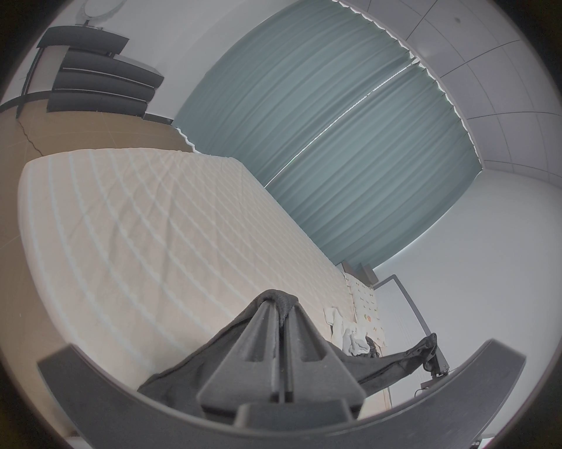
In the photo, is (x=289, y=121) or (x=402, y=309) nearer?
(x=402, y=309)

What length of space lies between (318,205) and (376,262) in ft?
3.676

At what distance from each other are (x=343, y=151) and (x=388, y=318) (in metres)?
1.696

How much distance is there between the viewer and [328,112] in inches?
51.08

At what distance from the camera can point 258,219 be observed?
2.934 ft

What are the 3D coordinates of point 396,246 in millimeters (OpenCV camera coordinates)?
(1472, 289, 1638)

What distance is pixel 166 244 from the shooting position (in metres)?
0.365

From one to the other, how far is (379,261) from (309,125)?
1843 millimetres

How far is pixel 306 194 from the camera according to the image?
1.640 m

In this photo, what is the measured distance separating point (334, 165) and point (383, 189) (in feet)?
1.989

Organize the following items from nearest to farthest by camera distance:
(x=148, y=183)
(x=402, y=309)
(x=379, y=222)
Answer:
(x=148, y=183)
(x=402, y=309)
(x=379, y=222)

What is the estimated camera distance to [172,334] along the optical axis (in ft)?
0.781

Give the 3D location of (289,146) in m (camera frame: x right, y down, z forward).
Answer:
(0.091, -0.825, 1.497)

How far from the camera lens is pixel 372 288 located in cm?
148.8

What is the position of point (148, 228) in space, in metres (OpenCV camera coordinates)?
(-0.369, 0.011, 0.342)

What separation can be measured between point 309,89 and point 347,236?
1702 mm

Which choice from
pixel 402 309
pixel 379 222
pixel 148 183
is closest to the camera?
pixel 148 183

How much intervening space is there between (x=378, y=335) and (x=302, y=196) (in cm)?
152.6

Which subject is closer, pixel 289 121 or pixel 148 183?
pixel 148 183

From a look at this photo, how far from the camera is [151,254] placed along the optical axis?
31.1 cm

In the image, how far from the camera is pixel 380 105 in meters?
1.153

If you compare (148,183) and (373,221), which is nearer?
(148,183)

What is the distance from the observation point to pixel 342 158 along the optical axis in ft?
4.719
